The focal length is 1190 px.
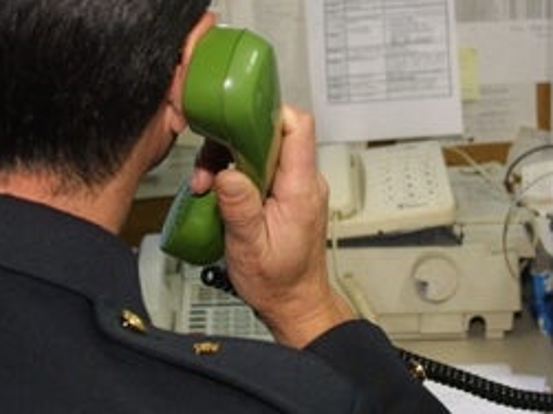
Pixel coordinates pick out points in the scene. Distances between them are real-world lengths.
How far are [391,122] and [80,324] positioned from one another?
1116mm

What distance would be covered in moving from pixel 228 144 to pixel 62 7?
24cm

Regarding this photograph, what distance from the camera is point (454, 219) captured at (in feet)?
4.78

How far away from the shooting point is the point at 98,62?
687 millimetres

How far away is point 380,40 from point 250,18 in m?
0.19

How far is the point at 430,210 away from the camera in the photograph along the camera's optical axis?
1.44 meters

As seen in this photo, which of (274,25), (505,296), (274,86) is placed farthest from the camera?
(274,25)

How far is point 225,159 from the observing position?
101 centimetres

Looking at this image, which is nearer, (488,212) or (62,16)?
(62,16)

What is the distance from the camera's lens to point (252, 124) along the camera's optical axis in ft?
2.82

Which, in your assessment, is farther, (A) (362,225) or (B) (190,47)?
(A) (362,225)

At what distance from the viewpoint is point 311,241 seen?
97 centimetres

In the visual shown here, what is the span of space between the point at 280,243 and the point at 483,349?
55 cm

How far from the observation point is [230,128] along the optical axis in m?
0.84

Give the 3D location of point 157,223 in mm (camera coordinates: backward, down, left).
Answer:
(-1762, 24, 176)

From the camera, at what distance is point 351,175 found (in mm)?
1544

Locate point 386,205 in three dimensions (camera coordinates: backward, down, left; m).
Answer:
(-1.46, 0.00, -0.14)

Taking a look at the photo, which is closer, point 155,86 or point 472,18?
point 155,86

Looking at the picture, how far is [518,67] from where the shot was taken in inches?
67.8

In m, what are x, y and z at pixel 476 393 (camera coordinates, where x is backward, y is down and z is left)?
(-1.21, 0.19, -0.20)

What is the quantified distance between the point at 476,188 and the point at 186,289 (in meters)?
0.42

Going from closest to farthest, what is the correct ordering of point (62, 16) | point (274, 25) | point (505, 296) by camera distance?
point (62, 16) < point (505, 296) < point (274, 25)

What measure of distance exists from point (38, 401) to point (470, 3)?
122cm
